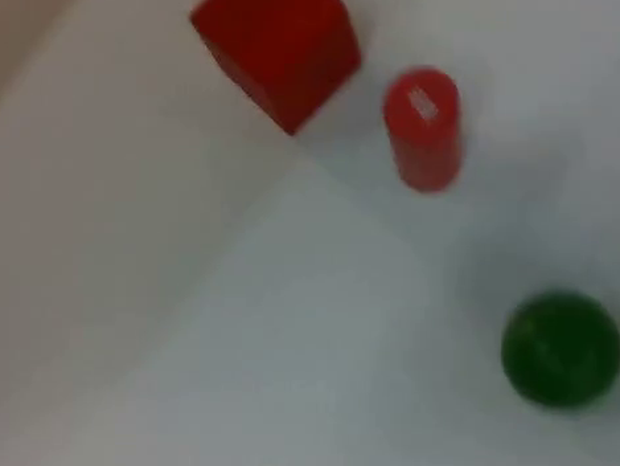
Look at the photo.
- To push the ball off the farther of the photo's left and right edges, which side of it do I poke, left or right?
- right
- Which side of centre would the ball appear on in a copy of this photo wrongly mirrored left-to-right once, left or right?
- left
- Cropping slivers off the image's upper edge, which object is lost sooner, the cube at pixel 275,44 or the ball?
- the cube
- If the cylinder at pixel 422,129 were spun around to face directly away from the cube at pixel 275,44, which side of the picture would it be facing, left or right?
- right
